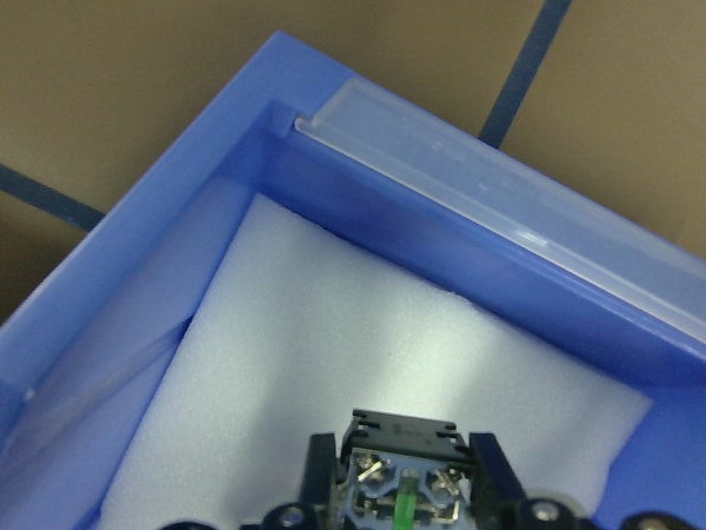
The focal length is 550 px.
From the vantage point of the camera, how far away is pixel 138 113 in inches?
8.83

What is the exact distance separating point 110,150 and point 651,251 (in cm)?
20.8

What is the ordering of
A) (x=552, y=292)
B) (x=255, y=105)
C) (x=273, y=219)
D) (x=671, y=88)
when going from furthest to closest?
(x=671, y=88) > (x=273, y=219) > (x=552, y=292) > (x=255, y=105)

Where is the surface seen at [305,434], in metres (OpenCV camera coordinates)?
(-0.018, 0.065, 0.211)

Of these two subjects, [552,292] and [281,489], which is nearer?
[552,292]

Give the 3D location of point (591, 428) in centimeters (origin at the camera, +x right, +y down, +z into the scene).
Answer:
(9.3, 6.4, 21.1)

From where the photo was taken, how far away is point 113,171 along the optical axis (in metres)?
0.227

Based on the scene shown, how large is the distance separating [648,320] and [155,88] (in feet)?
0.660

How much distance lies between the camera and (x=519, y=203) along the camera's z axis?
0.172m

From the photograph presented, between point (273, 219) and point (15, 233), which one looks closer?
point (273, 219)

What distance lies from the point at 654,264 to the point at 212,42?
7.26 inches

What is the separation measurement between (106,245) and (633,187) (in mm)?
208

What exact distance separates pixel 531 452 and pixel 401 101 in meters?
0.142

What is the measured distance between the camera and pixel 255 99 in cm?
15.5

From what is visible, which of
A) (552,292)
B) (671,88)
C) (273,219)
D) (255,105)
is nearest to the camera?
(255,105)

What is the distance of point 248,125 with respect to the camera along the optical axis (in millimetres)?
149

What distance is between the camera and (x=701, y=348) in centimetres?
17.1

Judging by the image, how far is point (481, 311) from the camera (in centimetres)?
20.7

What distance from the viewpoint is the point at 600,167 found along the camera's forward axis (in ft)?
0.752

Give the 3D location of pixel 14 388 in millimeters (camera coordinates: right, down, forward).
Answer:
(-58, 21, 95)

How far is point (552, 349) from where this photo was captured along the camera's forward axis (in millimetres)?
210

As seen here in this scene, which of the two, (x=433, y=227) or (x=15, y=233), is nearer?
(x=433, y=227)

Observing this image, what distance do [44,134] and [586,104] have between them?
0.223m
